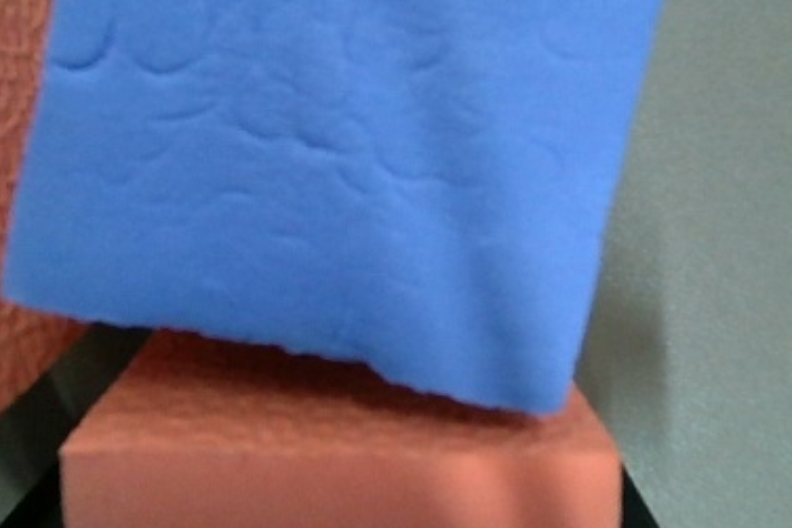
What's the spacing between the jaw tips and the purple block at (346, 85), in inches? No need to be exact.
4 inches
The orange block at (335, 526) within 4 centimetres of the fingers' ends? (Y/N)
N
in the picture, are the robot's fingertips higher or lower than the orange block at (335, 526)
higher
